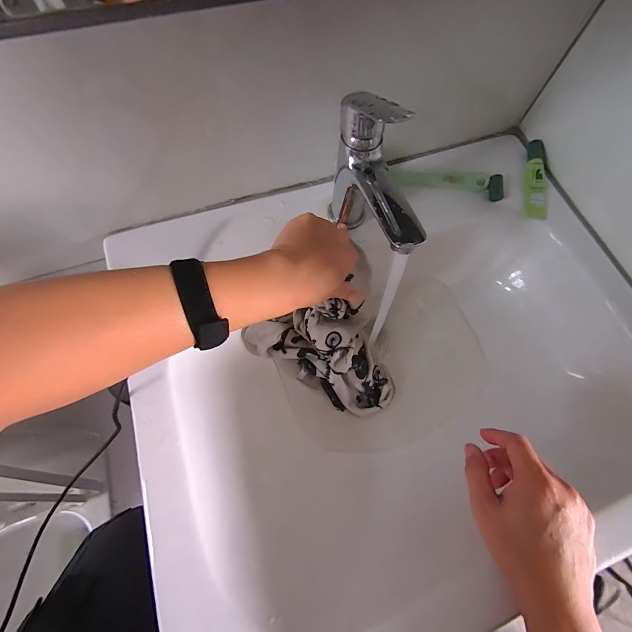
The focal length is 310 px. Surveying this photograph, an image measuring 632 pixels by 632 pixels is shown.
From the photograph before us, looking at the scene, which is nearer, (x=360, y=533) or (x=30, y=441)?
(x=360, y=533)

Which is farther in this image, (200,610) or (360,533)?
(360,533)

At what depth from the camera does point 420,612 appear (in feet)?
0.865

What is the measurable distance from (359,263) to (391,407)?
216 millimetres

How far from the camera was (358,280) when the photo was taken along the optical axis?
0.417 m

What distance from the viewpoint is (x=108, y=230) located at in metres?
0.368

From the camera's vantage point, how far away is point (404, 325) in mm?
488

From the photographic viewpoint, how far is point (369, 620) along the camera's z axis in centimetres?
26.3

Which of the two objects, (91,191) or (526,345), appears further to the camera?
(526,345)

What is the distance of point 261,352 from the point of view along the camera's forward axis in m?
0.443

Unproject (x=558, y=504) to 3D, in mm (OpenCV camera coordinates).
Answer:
(195, 151, 244)

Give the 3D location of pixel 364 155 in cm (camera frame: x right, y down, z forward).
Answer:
(4.8, -15.8, 29.9)

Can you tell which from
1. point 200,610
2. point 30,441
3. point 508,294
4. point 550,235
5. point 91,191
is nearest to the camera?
point 200,610

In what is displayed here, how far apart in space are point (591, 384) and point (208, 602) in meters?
0.469

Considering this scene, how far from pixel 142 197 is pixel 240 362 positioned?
0.233 m

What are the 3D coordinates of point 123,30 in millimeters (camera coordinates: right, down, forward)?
(-153, -227, 242)

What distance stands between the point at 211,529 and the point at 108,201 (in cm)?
35.7

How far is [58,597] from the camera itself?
30.6 centimetres

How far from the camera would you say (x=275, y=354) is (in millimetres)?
455

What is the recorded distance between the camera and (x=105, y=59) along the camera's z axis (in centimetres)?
24.2

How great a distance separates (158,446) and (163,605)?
0.405 feet

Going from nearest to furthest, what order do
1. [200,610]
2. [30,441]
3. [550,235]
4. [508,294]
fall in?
[200,610], [550,235], [508,294], [30,441]

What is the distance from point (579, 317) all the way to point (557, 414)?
12.9 centimetres
